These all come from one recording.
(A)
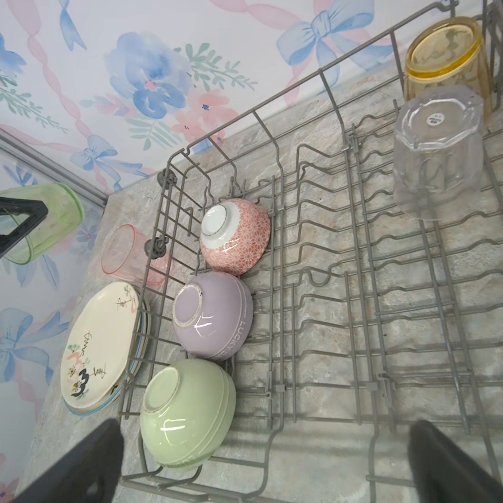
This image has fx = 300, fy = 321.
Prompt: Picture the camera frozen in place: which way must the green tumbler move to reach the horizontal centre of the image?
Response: right

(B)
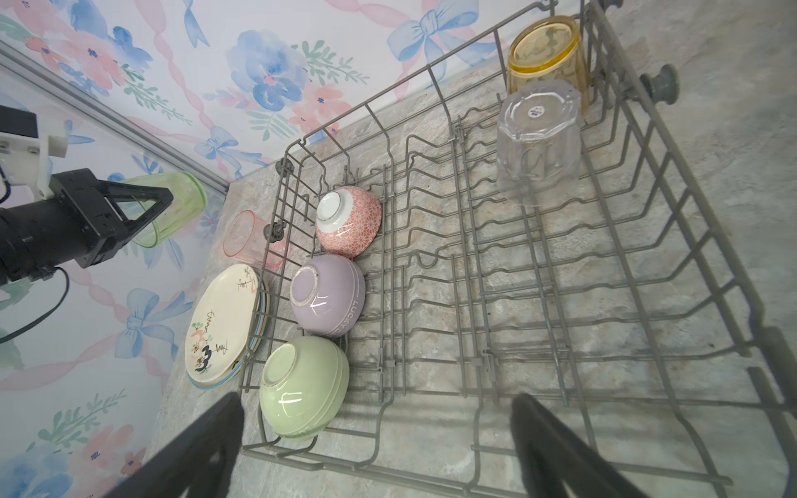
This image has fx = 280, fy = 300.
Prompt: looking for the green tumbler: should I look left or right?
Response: left

